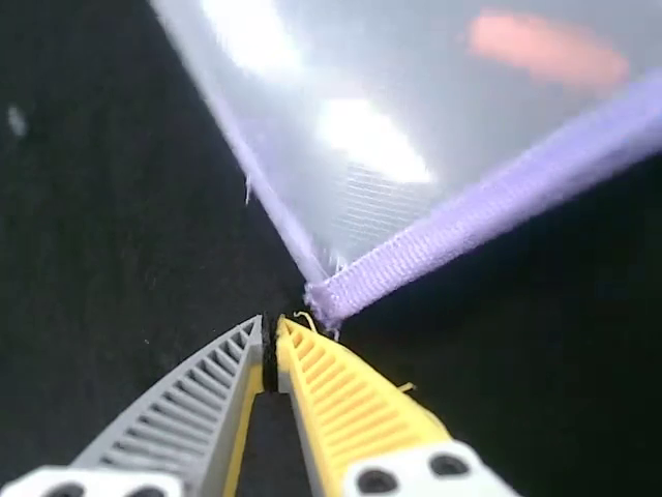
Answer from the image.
point [178, 264] camera distance ... 5.7 inches
point [397, 344] z-depth ... 5.3 inches
point [543, 124] camera distance ... 5.2 inches
point [286, 186]/point [325, 348] farther from lens ... Point [286, 186]
viewer distance to point [18, 232] ... 6.1 inches
